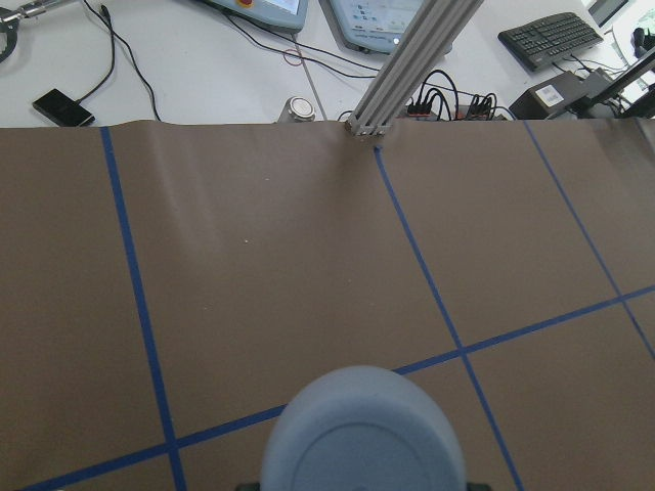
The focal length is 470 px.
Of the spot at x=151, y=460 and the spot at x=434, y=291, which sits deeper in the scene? The spot at x=434, y=291
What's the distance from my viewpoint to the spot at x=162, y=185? 0.606 m
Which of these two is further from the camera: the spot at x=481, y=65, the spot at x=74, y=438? The spot at x=481, y=65
